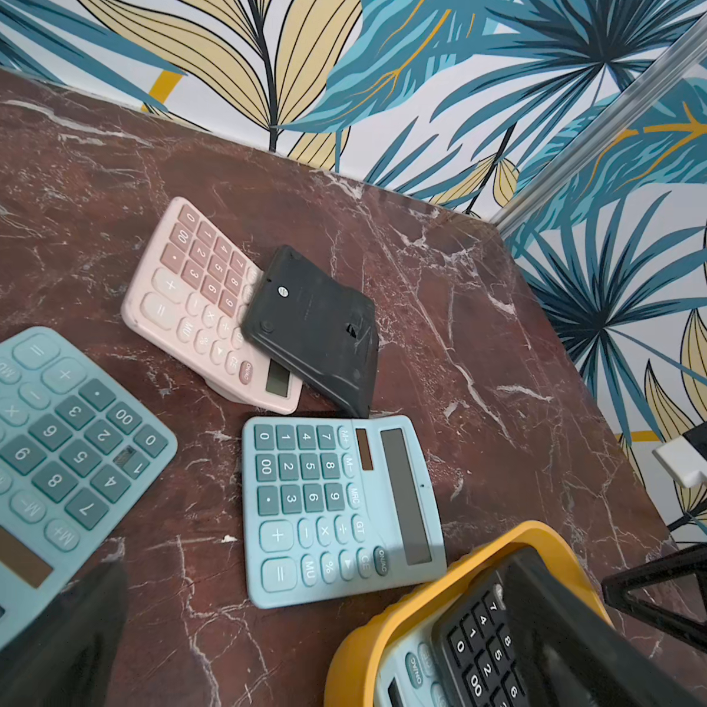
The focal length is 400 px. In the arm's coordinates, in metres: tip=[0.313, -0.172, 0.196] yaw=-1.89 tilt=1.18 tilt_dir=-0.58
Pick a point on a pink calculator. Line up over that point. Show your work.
Pink calculator: at (195, 281)
Where the gripper would land: (145, 627)
Gap right in the image ≈ -0.024 m (as if seen from straight overhead; perspective puts the point's pixel right of the landing spot)
Gap up in the image ≈ 0.193 m
Image right, in the arm's axes = (cos(yaw), sin(yaw)) = (cos(-1.89), sin(-1.89)) = (-0.314, -0.949)
Image up, in the arm's axes = (-sin(yaw), cos(yaw)) = (0.949, -0.314)
Move = gap right × image right + gap up × image up = -0.024 × (-0.314, -0.949) + 0.193 × (0.949, -0.314) = (0.191, -0.038) m
Target = tip + move = (0.313, -0.172) + (0.191, -0.038) = (0.504, -0.210) m
Length of the move = √(0.191² + (-0.038)²) = 0.195 m
Lined up already (within 0.02 m)? 0.195 ≥ 0.02, so no
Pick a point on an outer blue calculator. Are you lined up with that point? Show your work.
Outer blue calculator: at (340, 504)
Where the gripper would land: (145, 627)
Gap right in the image ≈ 0.116 m
Gap up in the image ≈ 0.073 m
Image right, in the arm's axes = (cos(yaw), sin(yaw)) = (cos(-1.89), sin(-1.89)) = (-0.314, -0.949)
Image up, in the arm's axes = (-sin(yaw), cos(yaw)) = (0.949, -0.314)
Move = gap right × image right + gap up × image up = 0.116 × (-0.314, -0.949) + 0.073 × (0.949, -0.314) = (0.033, -0.133) m
Target = tip + move = (0.313, -0.172) + (0.033, -0.133) = (0.346, -0.305) m
Length of the move = √(0.033² + (-0.133)²) = 0.137 m
Lined up (within 0.02 m)? 0.137 ≥ 0.02, so no
